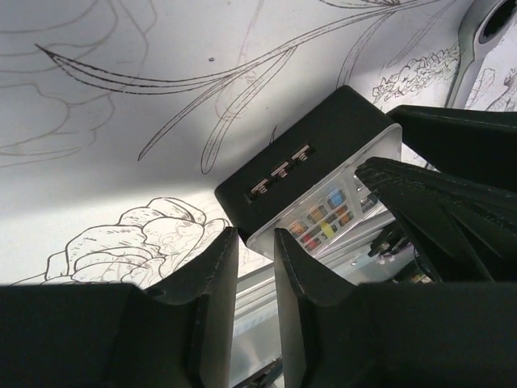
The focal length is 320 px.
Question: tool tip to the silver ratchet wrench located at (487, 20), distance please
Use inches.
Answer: About 6.5 inches

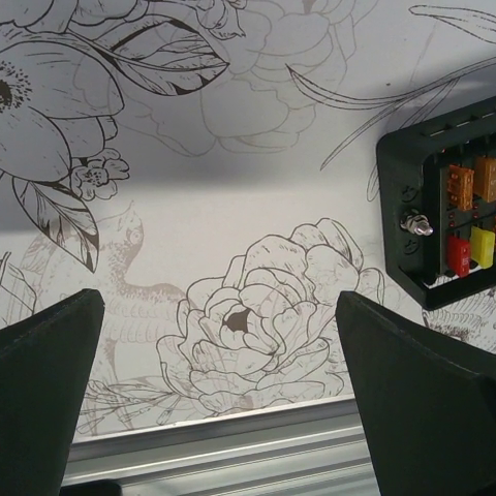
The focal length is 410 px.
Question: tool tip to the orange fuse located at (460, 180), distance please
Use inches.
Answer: About 4.7 inches

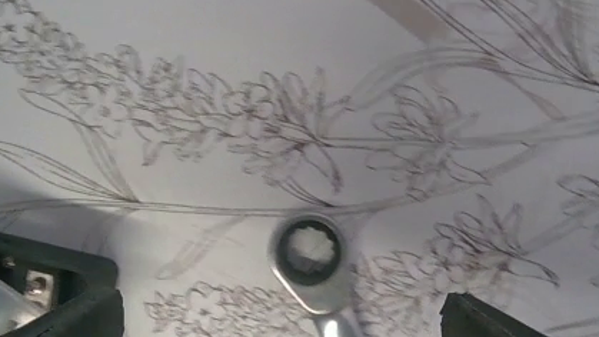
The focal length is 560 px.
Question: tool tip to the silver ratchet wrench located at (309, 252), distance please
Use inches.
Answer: About 3.4 inches

